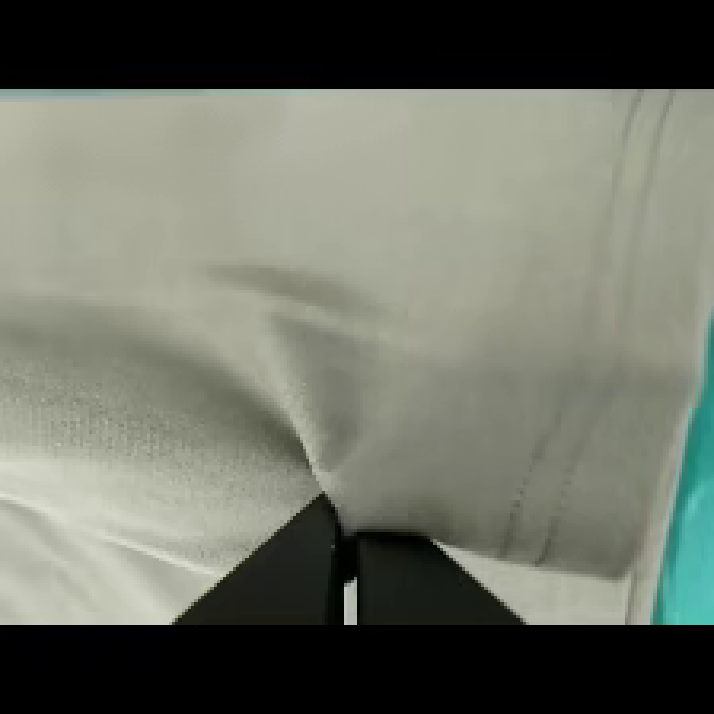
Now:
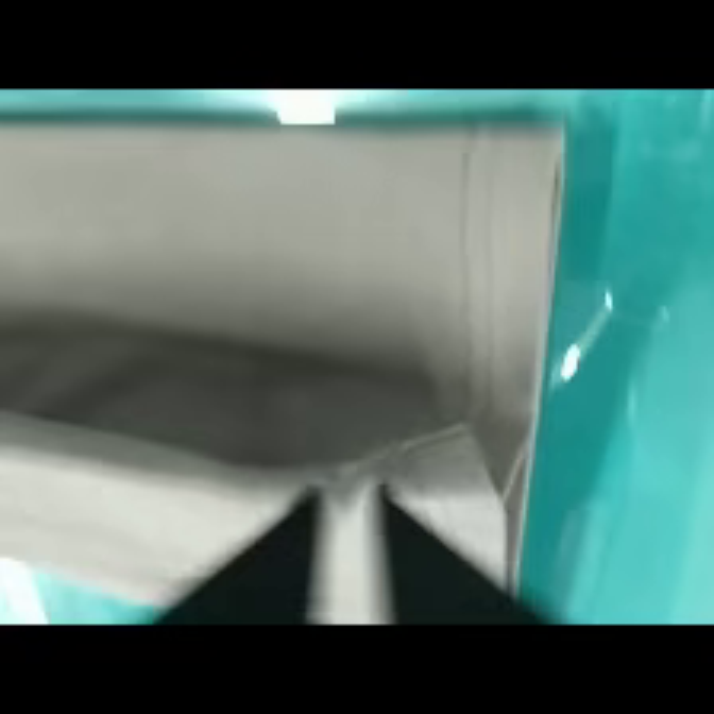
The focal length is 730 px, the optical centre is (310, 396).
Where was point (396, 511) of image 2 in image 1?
on the gripper
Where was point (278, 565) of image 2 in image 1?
on the gripper
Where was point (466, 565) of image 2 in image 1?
on the gripper
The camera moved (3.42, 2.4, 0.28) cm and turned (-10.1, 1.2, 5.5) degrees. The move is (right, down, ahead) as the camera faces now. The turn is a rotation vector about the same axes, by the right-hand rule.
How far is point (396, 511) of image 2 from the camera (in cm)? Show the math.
Same point in image 1: it moves with the camera, so can't triangulate
Depth by eye ≈ 14.7 cm
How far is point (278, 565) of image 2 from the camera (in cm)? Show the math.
Same point in image 1: it moves with the camera, so can't triangulate
Depth by eye ≈ 12.2 cm
